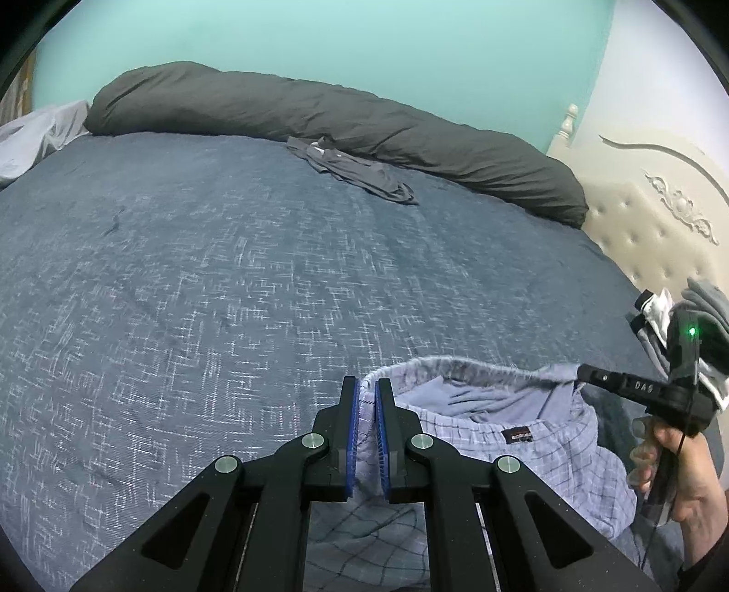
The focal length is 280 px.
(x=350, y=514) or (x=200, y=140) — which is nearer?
(x=350, y=514)

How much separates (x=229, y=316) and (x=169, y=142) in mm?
591

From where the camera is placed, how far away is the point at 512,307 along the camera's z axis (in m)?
0.343

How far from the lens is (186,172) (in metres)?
0.374

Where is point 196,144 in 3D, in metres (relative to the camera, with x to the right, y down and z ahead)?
(-0.375, -0.346, 0.488)

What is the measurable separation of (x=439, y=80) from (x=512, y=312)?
1001 millimetres

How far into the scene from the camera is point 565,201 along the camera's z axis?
0.805 m

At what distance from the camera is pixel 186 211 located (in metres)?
0.289

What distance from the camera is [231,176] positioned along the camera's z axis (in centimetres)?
39.7

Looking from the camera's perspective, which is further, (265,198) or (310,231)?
(265,198)

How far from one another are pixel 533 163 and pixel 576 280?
19.39 inches

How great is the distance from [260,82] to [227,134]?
0.191 metres

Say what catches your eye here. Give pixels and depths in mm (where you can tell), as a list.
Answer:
- bed [226, 272]: 234 mm
- pale blue checked shorts [523, 451]

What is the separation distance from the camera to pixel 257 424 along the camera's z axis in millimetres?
148

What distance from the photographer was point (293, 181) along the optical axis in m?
0.441

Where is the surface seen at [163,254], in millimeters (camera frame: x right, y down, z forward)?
(-196, -44, 225)

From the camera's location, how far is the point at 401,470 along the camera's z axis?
0.068 meters

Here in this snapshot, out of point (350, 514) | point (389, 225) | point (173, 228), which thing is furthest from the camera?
point (389, 225)
